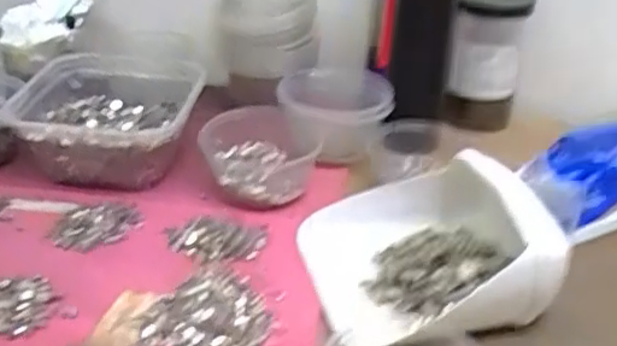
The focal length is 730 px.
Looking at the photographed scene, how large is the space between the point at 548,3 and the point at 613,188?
248mm

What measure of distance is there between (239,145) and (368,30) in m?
0.230

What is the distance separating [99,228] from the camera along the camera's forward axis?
627mm

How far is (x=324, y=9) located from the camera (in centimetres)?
85.5

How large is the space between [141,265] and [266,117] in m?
0.201

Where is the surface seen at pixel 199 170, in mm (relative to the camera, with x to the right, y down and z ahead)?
(-112, -2, 747)

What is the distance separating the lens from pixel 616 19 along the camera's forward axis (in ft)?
2.969

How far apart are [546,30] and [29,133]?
58.4 centimetres

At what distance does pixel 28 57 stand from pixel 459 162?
52.2 centimetres

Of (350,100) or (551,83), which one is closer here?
(350,100)

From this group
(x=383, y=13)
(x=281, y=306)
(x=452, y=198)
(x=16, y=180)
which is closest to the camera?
(x=281, y=306)

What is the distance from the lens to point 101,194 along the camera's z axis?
678 mm

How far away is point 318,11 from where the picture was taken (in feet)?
2.828

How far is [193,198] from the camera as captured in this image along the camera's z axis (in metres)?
0.686

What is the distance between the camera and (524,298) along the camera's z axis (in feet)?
1.757

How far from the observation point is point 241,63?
81.6 cm

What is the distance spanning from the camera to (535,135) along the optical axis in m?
0.868

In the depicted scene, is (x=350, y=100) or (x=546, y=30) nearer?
(x=350, y=100)

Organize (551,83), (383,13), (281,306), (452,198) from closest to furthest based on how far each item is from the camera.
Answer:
(281,306)
(452,198)
(383,13)
(551,83)

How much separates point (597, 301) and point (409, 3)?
1.132 ft

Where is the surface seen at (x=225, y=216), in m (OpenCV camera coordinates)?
(-0.075, 0.039, 0.659)

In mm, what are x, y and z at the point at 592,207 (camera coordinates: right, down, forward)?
(253, 31, 675)

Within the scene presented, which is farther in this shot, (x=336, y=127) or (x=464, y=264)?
(x=336, y=127)
